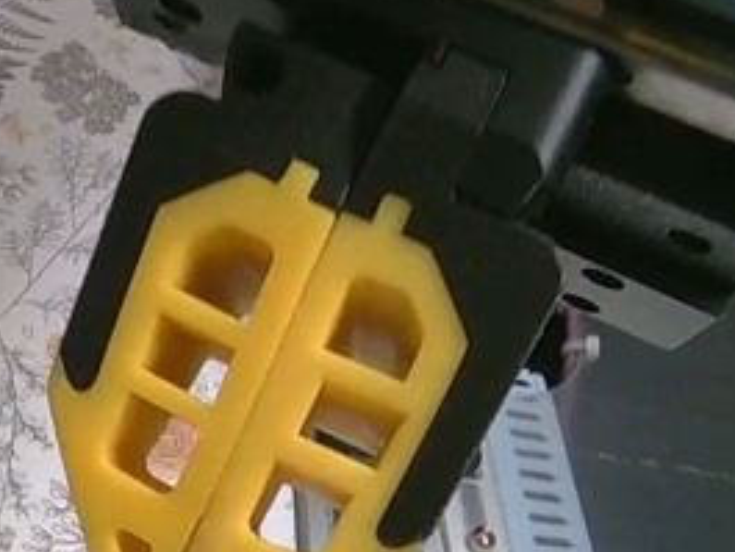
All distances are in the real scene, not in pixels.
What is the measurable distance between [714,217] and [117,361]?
78 mm

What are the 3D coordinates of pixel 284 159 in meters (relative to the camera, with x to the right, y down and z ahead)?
(-0.010, -0.013, 0.125)

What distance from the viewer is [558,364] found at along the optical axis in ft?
1.804

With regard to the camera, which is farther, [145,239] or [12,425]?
[12,425]

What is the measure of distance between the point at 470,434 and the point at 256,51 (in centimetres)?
5.1

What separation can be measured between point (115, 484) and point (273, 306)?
3.0 cm

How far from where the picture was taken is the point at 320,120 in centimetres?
12.5

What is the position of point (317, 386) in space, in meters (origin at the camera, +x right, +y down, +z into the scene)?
(-0.006, 0.013, 0.125)

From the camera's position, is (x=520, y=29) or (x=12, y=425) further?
(x=12, y=425)

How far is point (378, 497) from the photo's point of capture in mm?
125

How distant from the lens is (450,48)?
0.406ft

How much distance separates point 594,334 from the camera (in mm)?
569

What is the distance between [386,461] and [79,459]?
38 millimetres

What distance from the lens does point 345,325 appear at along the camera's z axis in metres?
0.131

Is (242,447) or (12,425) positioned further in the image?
(12,425)

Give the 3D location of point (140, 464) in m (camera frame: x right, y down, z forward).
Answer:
(-0.029, 0.024, 0.135)

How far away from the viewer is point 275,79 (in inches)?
5.17

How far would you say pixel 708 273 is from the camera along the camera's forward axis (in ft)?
0.528

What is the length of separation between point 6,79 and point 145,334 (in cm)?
46.7

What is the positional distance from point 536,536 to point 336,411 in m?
0.360

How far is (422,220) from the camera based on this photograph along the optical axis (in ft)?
0.402
